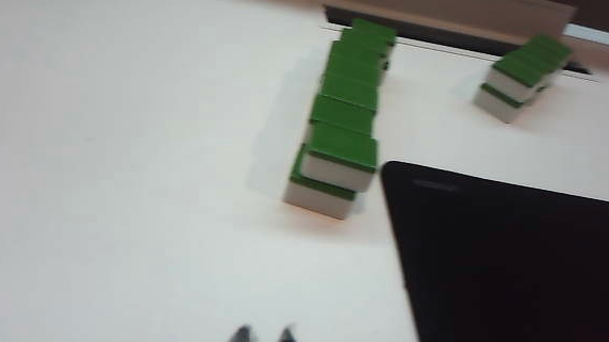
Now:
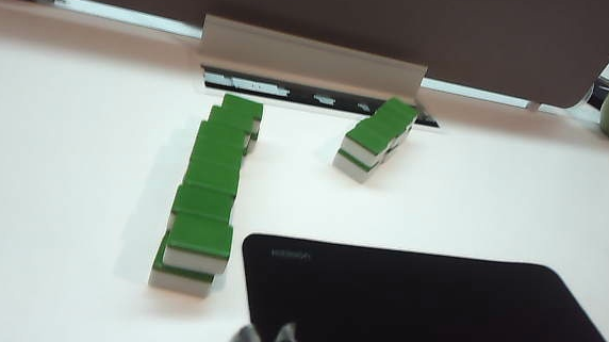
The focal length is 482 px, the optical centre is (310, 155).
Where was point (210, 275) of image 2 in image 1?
[352, 192]
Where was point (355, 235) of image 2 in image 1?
[507, 175]
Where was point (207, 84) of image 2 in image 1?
[329, 20]
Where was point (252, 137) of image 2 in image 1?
[383, 68]
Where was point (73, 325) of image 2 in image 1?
[209, 230]
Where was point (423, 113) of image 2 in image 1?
[570, 60]
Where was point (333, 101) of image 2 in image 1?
[465, 44]
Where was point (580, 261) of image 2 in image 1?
out of view
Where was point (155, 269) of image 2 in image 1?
[292, 180]
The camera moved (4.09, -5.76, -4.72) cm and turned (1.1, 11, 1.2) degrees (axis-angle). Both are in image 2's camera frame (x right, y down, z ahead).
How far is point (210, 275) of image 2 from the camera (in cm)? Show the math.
Match in image 1: (352, 192)
Lens distortion: small
Without the rotation = (352, 192) rotated by (-1.1, -11, -1.2) degrees = (260, 201)
Parallax in y = 201 - 275 = -74 px
Pixels from centre = 201 - 155 = 46 px
Depth = (focal length × move down - pixels from centre × move ahead) / parallax = (482 × (-5.76) - 46 × (-4.72)) / (-74) = (-2776.32 - (-217.12)) / (-74) = -2559.2 / (-74) = 34.6 cm
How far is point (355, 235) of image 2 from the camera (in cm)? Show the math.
Match in image 1: (507, 175)
Lens distortion: small
Without the rotation = (507, 175) rotated by (-1.1, -11, -1.2) degrees = (406, 180)
Parallax in y = 180 - 235 = -55 px
Pixels from centre = 180 - 155 = 25 px
Depth = (focal length × move down - pixels from centre × move ahead) / parallax = (482 × (-5.76) - 25 × (-4.72)) / (-55) = (-2776.32 - (-118)) / (-55) = -2658.32 / (-55) = 48.3 cm
